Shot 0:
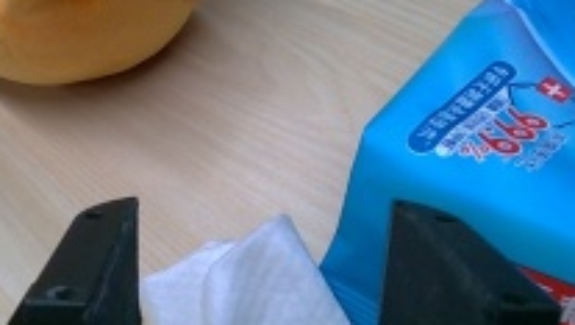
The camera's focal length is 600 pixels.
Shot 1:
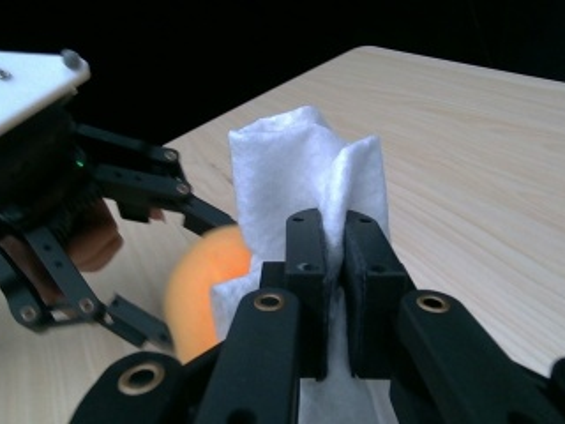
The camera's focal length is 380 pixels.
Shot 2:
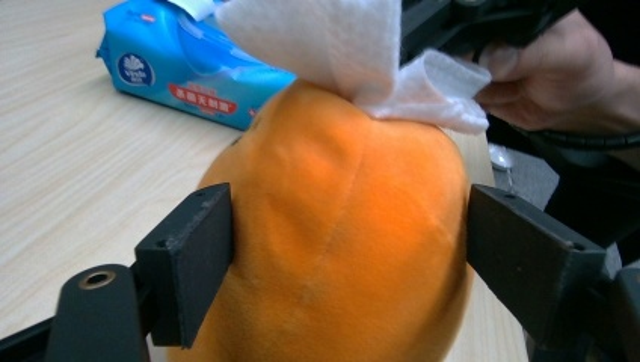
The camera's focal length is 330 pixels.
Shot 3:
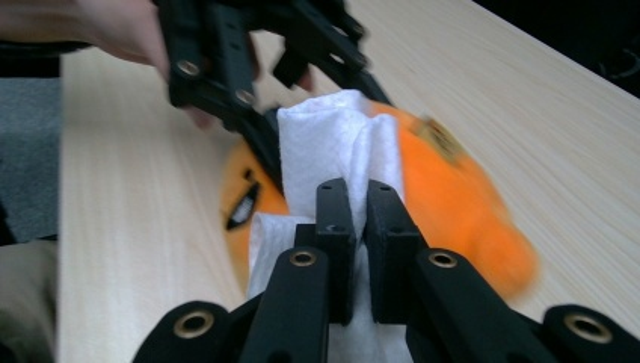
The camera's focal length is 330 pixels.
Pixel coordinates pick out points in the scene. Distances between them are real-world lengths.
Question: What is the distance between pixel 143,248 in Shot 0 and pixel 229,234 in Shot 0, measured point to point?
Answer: approx. 29 millimeters

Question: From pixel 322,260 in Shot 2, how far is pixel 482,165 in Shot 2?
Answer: approx. 309 millimeters

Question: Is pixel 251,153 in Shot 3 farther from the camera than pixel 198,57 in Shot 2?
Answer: no

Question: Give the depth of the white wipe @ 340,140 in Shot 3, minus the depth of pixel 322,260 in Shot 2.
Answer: 27 millimeters

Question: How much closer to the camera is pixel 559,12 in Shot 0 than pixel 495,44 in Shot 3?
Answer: 288 millimeters

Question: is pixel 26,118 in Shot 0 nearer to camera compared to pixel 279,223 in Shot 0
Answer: no

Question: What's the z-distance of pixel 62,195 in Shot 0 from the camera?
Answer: approx. 214 millimeters

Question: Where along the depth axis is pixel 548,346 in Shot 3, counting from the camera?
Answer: approx. 54 millimeters

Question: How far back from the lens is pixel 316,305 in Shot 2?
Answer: approx. 78 millimeters

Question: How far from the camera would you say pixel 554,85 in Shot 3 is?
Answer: approx. 395 millimeters

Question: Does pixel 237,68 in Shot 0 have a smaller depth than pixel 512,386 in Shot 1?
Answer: no

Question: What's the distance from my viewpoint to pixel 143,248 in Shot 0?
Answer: approx. 196 millimeters

